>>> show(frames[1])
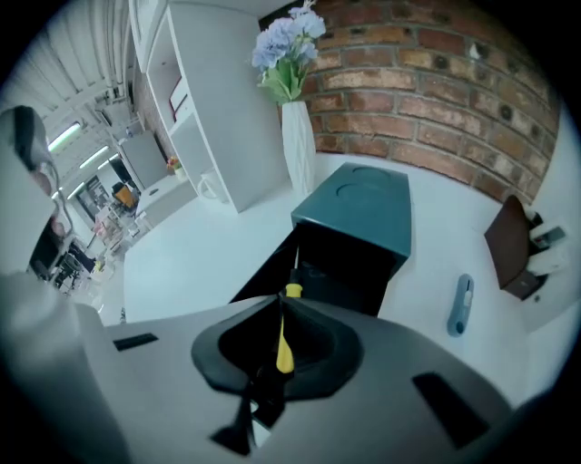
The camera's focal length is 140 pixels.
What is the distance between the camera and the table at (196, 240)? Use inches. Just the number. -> 11.6
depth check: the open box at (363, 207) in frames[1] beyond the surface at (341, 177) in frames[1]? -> No.
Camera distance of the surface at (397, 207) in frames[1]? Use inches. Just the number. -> 6.3
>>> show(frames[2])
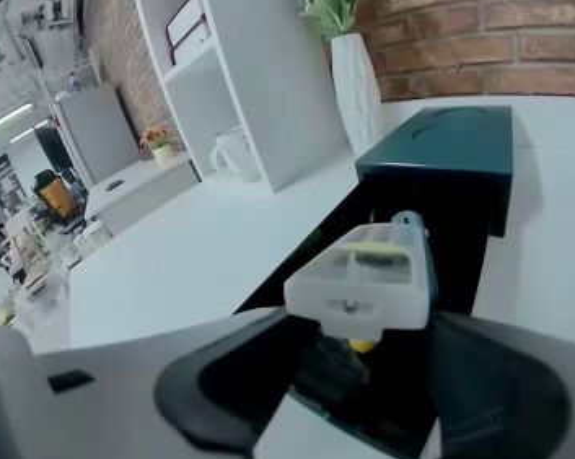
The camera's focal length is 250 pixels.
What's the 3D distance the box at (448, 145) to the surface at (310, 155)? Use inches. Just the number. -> 11.1
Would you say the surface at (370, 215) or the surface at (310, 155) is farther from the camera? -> surface at (310, 155)
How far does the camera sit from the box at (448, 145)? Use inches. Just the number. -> 7.9
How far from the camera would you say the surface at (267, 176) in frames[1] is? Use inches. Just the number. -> 14.7
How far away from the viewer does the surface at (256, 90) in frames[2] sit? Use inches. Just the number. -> 13.6
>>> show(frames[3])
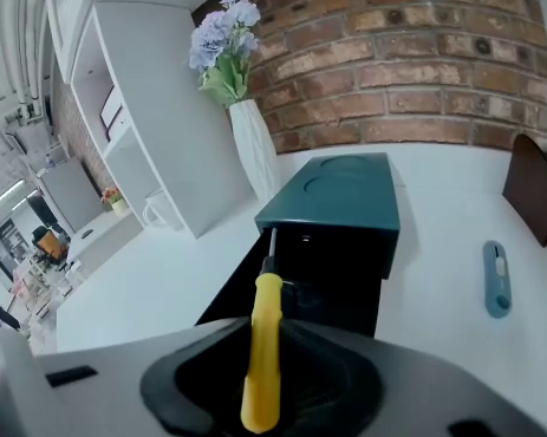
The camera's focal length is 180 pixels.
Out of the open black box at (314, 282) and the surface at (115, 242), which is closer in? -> open black box at (314, 282)
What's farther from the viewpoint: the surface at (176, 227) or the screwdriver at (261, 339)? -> surface at (176, 227)
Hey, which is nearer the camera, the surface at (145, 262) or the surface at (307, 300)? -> surface at (307, 300)
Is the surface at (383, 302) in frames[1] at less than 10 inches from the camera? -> Yes.
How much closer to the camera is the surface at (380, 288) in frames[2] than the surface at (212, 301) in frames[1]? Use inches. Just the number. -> 4.2
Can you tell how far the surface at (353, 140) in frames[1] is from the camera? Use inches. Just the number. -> 12.6
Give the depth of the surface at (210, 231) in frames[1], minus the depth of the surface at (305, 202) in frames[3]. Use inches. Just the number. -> 3.9
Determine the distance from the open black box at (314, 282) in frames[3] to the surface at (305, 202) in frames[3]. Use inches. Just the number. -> 3.8
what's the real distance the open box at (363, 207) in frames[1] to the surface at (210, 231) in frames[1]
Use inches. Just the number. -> 12.6
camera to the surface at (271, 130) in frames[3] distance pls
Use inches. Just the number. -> 18.4
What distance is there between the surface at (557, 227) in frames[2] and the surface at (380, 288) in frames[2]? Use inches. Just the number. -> 8.7
